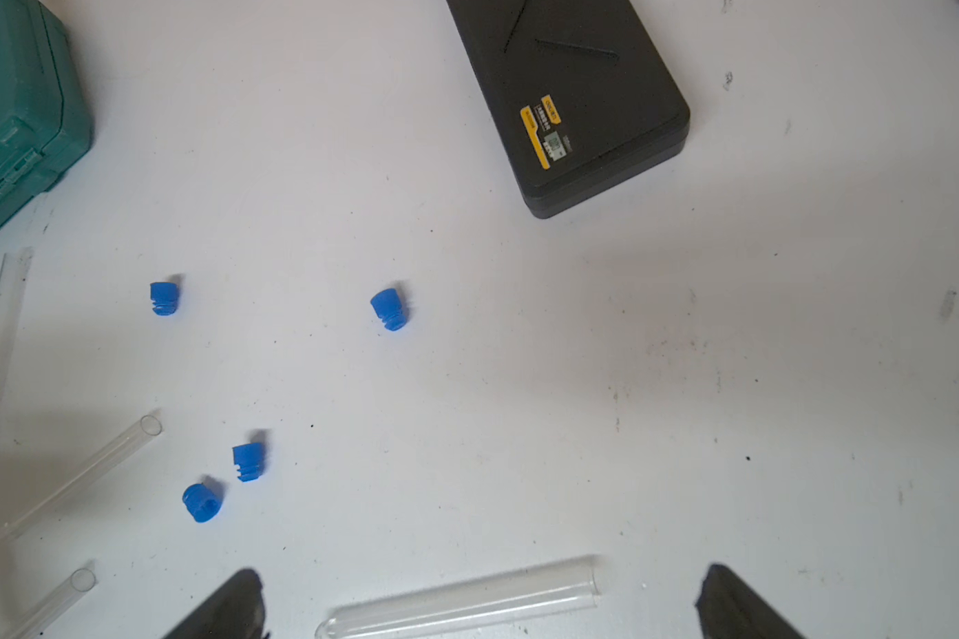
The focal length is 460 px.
(1) For alignment with the tube @ 558,587, would you move the gripper left or right?
Solution: Right.
(2) Tell me the gap between the fingertips and the blue stopper @ 388,306.
Solution: Estimated at 8 inches.
(3) Work out how far the tube @ 558,587 is from the camera's viewpoint.
Solution: 9 inches.
